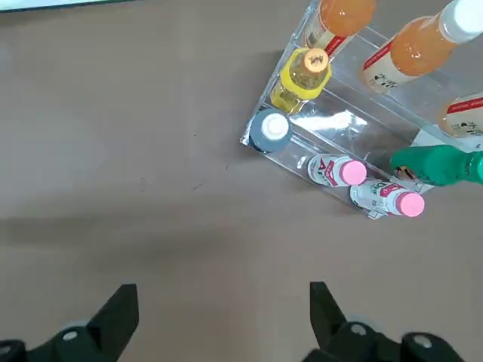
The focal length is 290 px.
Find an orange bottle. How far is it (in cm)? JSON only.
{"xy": [423, 45], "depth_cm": 30.9}
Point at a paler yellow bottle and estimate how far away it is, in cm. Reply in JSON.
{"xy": [306, 73], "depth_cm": 35.0}
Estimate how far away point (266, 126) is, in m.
0.43
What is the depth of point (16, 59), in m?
0.64
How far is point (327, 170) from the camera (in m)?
0.52
